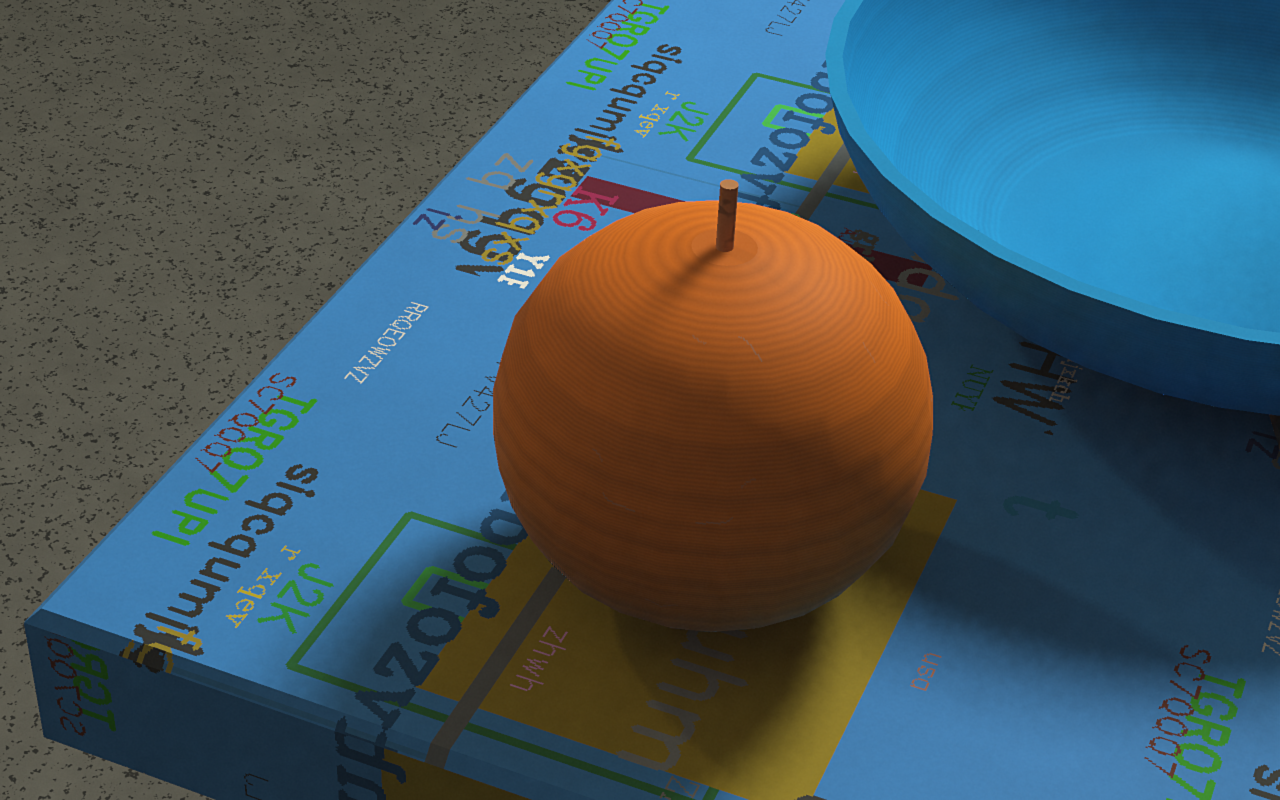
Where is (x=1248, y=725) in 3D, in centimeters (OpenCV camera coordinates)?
(8.7, 4.7, 32.5)

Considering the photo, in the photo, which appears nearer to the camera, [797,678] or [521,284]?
[797,678]

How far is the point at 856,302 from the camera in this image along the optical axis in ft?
1.020

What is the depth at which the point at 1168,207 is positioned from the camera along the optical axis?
0.423 metres

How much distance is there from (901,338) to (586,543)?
5.2 cm

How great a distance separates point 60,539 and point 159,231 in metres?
0.350

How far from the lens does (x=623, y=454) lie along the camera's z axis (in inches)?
11.86

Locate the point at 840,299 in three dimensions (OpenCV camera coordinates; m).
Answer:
(0.027, -0.014, 0.310)

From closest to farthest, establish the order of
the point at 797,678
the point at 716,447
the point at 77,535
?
the point at 716,447, the point at 797,678, the point at 77,535

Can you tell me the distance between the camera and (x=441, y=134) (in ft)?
5.986

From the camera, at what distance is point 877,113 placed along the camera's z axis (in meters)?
0.410

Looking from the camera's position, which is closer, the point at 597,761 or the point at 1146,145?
the point at 597,761

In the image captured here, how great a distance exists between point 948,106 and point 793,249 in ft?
0.413

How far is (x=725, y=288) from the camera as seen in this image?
30.6cm

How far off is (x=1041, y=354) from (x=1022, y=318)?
0.041 m

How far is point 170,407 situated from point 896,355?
1.269 metres

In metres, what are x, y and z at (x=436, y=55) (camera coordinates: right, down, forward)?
(-0.173, -0.293, 1.926)

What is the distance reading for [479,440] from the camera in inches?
14.57

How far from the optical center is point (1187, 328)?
334mm

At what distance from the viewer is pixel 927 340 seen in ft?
1.302

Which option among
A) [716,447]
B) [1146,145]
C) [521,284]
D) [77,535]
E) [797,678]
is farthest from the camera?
[77,535]

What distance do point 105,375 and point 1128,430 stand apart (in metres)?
1.260
